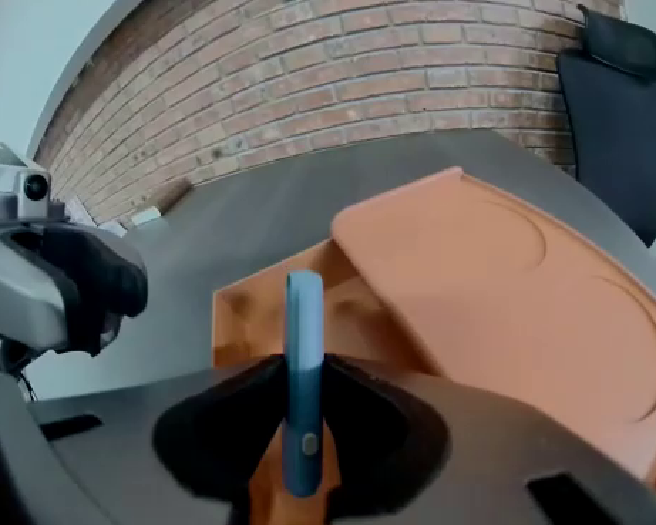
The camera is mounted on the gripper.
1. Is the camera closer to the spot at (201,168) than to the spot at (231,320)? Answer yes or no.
no
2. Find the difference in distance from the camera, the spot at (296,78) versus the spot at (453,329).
~36.5 cm
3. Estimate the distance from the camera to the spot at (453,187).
~17.0 cm
